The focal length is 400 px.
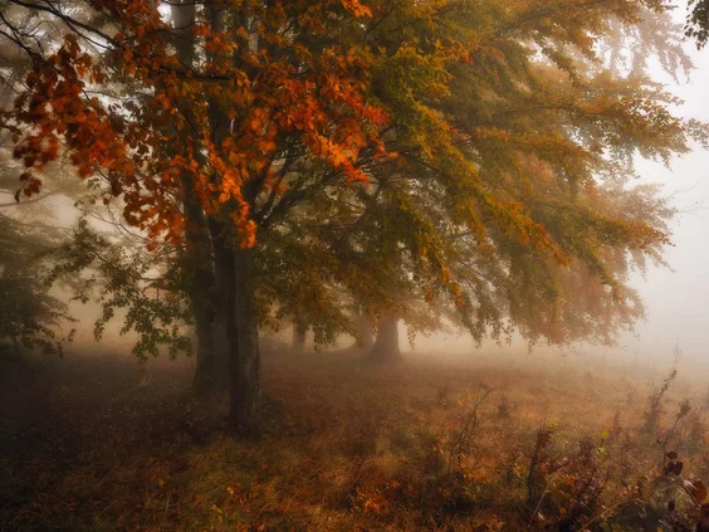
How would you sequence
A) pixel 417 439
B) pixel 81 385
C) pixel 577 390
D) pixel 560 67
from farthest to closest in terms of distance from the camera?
pixel 577 390
pixel 81 385
pixel 417 439
pixel 560 67

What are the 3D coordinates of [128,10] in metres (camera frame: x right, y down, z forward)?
(-1.98, -2.24, 3.54)

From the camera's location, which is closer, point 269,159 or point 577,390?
point 269,159

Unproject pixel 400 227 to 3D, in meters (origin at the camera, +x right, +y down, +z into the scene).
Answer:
(0.70, -0.59, 6.07)

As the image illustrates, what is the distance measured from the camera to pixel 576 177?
21.6 ft

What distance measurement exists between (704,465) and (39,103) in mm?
12424

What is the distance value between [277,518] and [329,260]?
3.87m

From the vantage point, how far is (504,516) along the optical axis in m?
5.78

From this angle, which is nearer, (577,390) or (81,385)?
(81,385)

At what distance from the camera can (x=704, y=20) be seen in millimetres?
5477

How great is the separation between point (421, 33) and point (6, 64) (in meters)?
8.71

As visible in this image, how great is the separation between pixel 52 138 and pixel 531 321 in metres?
11.5

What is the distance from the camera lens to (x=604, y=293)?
42.5 feet

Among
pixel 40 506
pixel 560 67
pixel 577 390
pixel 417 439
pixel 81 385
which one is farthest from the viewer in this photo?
pixel 577 390

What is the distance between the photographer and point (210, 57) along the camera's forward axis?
659 cm

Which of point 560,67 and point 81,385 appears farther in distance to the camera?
point 81,385

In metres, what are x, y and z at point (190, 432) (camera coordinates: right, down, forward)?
(-3.05, 3.09, 7.50)

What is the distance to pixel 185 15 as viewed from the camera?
917 centimetres

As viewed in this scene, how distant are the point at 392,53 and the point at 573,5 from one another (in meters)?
3.31

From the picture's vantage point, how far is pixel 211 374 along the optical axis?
9627 mm

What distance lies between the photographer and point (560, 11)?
6620mm

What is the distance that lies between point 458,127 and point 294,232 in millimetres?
3832

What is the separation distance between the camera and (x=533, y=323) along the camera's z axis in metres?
12.2
